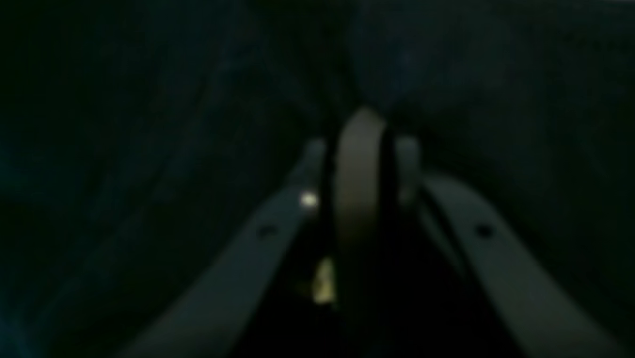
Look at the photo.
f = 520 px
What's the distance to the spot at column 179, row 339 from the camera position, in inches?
2.5 in.
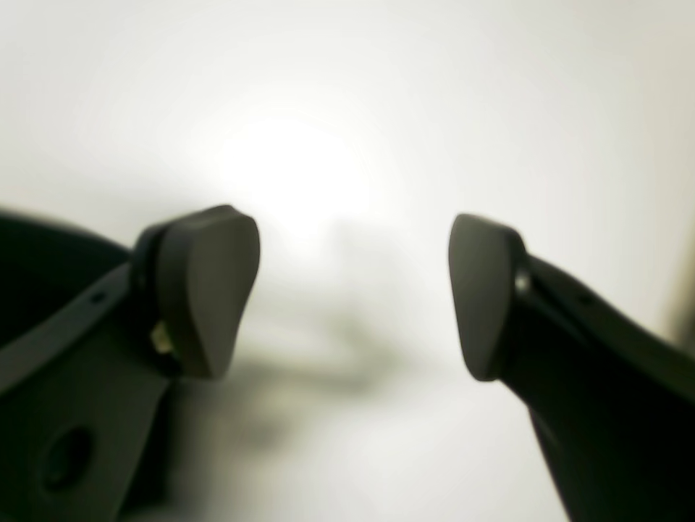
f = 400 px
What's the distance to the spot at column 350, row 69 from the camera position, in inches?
8.1 in.
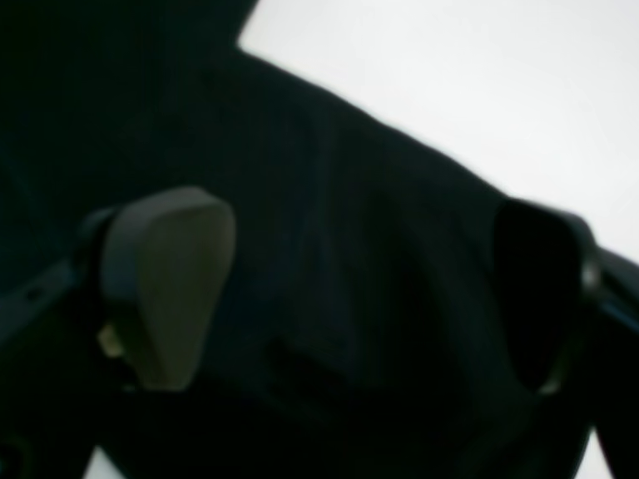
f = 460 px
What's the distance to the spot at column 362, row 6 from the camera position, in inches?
9.3 in.
